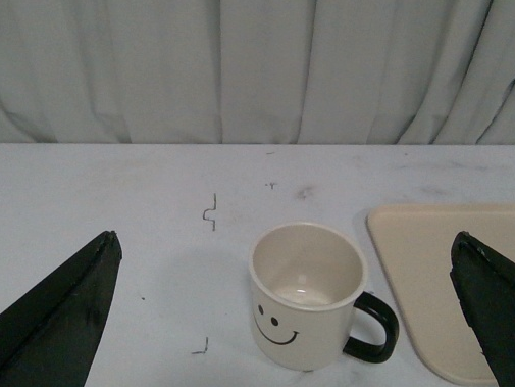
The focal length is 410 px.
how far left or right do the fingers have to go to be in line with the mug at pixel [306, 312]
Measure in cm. 3.8 right
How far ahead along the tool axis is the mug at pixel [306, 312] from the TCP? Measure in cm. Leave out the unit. 11.4
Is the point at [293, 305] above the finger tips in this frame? no
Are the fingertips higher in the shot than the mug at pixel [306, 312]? yes
